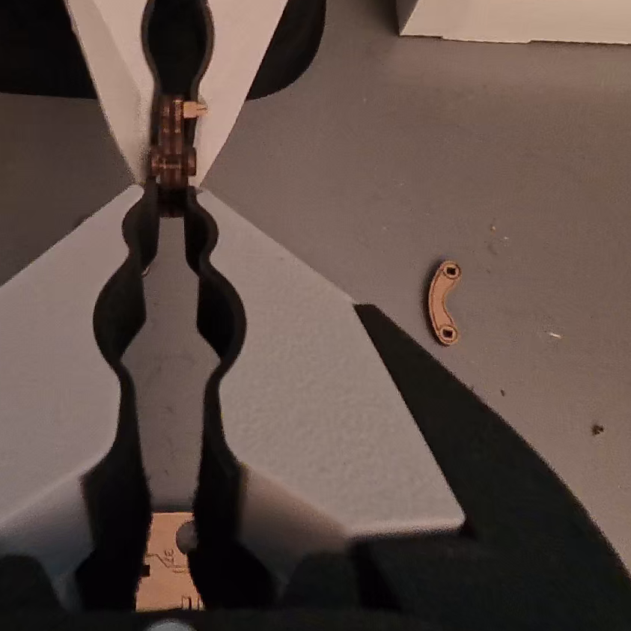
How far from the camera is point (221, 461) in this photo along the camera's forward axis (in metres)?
0.07

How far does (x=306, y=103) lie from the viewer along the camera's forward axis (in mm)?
245

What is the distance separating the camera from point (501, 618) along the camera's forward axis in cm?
6.6

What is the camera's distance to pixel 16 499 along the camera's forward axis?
6.4 centimetres

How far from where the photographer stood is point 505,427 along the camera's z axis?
0.09 m

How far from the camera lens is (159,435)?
0.20m

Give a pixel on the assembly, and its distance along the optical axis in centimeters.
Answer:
(174, 135), 13.7 centimeters
